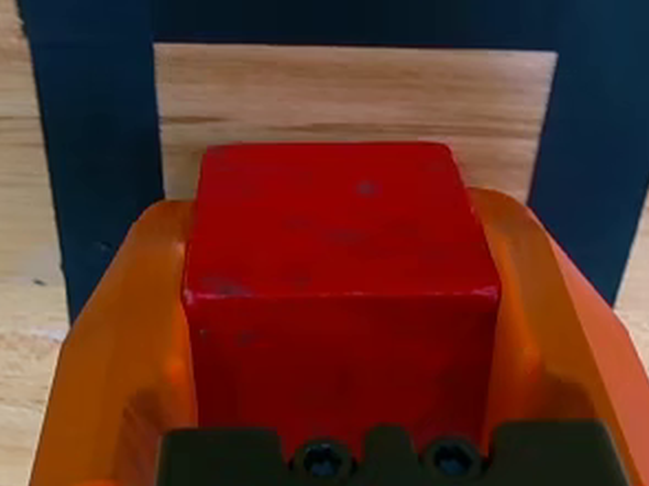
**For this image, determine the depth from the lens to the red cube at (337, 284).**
10.9 centimeters

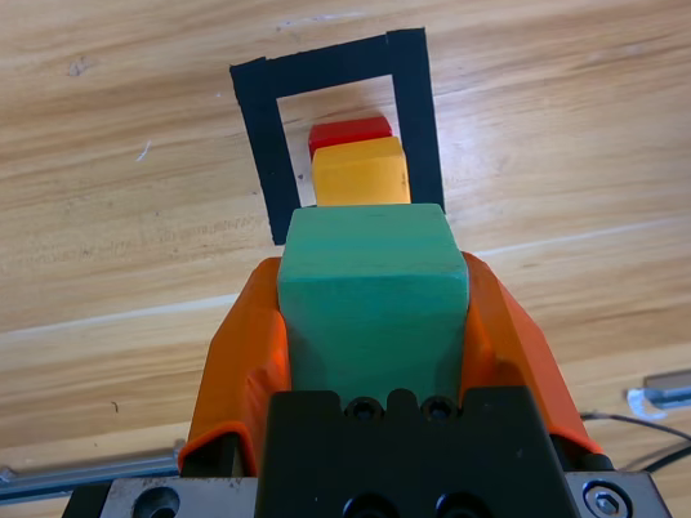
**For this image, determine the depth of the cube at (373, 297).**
11.3 centimeters

